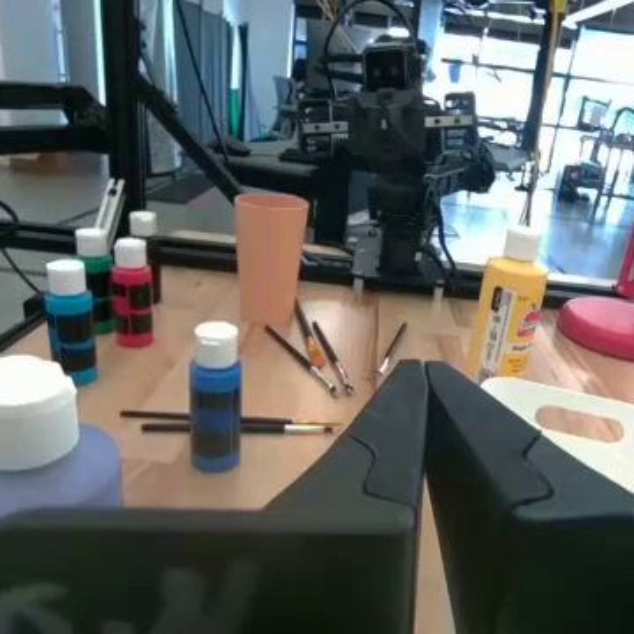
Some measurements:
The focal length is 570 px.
[request] To push the yellow bottle at (515, 279) away from the white-capped blue bottle at (213, 372), should I put my hand on the right or left side of the yellow bottle at (515, 279), as seen from the camera?
[reply] Left.
[request] With only the camera's flash lighting them and equally reflective surfaces, which should I tell someone will look dimmer, the green bottle at (92, 238) or the white cap at (217, 335)?
[reply] The green bottle.
[request] In an upside-down mirrored copy of this picture, flipped only top to bottom, which half holds the white cap at (217, 335): right or left?
[reply] Left.
[request] Suppose someone stood far beyond both objects, looking straight back toward the camera. Which would be nearer to them, the green bottle at (92, 238) or the white cap at (217, 335)?
[reply] The green bottle.
[request] Were the white-capped blue bottle at (213, 372) and the yellow bottle at (515, 279) swapped, would the camera then see the white-capped blue bottle at (213, 372) to the left or right of the yellow bottle at (515, 279)?
[reply] Right.
